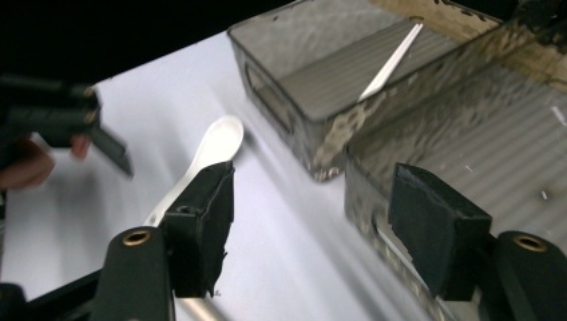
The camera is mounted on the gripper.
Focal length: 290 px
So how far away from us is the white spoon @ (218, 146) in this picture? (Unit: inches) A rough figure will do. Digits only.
11

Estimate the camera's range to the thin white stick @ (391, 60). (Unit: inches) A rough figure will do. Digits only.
13

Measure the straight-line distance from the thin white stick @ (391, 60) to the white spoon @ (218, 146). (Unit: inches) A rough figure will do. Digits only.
8

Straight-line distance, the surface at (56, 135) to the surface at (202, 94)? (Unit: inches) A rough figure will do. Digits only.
7

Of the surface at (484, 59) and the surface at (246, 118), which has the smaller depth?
surface at (484, 59)

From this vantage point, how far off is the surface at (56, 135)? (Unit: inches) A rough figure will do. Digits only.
8

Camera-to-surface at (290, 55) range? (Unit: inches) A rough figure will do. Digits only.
13

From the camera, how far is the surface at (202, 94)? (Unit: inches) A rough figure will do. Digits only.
14

